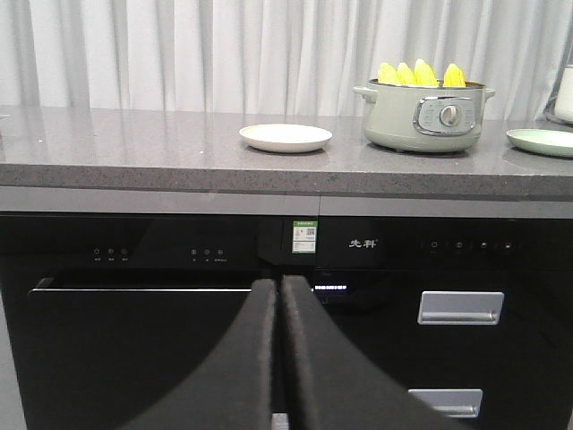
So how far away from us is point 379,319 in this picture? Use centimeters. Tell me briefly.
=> In this image, the depth of point 379,319 is roughly 88.3 cm.
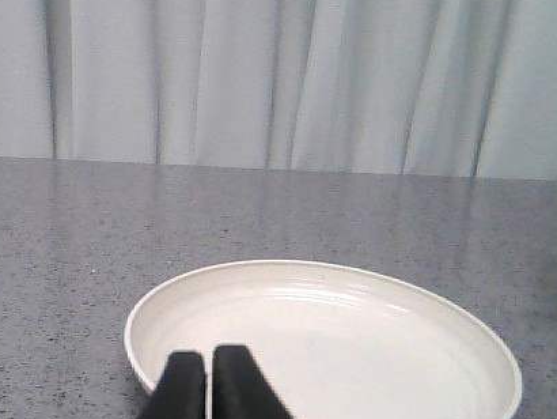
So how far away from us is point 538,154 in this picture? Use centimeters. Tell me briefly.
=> In this image, the depth of point 538,154 is roughly 81.5 cm.
